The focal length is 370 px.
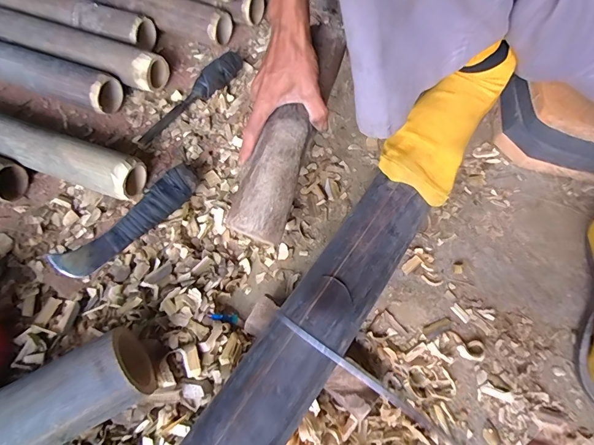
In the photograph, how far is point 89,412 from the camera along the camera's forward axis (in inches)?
13.39

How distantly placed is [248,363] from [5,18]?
644 mm

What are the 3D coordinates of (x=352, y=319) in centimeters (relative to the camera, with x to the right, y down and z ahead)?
(5.4, 9.4, 36.3)

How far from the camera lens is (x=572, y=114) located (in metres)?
0.439

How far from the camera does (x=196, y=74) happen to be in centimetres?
59.1

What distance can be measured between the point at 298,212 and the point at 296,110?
14.4cm

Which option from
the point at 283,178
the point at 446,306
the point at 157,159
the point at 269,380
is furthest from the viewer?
the point at 157,159

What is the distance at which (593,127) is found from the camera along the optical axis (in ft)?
1.431

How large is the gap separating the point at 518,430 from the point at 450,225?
0.800ft

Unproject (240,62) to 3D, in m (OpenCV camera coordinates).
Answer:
(-0.088, -0.251, 0.585)

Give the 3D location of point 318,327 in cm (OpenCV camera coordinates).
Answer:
(2.0, 9.7, 34.5)

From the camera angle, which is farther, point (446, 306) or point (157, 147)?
point (157, 147)

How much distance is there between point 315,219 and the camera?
1.652 feet

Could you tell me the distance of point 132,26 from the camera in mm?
557

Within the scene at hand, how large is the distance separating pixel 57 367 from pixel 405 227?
14.67 inches

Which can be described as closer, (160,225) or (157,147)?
(160,225)

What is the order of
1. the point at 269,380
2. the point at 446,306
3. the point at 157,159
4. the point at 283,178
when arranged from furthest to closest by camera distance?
the point at 157,159 > the point at 446,306 > the point at 283,178 > the point at 269,380

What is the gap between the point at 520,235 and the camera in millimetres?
494

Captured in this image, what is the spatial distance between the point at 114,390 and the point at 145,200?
229 mm

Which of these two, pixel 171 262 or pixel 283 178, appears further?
pixel 171 262

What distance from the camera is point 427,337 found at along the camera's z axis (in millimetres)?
443

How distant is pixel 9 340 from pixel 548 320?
63.8 centimetres

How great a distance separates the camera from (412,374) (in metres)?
0.424
